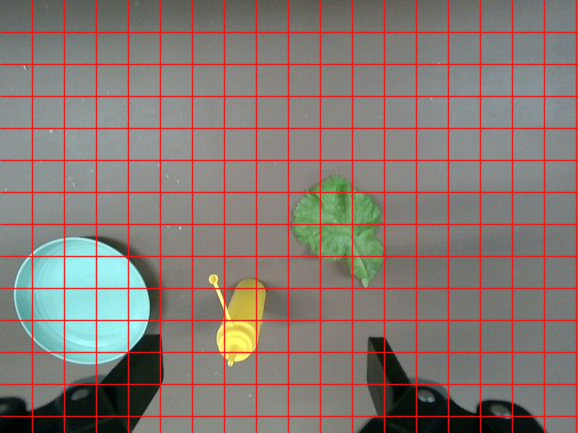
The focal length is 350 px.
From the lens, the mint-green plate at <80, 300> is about 53.0 centimetres away.
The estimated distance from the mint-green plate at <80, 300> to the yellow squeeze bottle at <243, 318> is 29.2 centimetres.
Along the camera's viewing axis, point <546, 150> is 49.1 centimetres out.
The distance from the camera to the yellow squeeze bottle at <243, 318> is 41.0 centimetres.
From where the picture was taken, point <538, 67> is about 47.1 centimetres away.
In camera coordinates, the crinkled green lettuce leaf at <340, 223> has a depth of 50.1 centimetres.
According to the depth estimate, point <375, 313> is 53.8 centimetres from the camera.
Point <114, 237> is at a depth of 51.7 centimetres.
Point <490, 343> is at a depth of 54.5 centimetres.
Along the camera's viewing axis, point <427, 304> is 53.4 centimetres out.
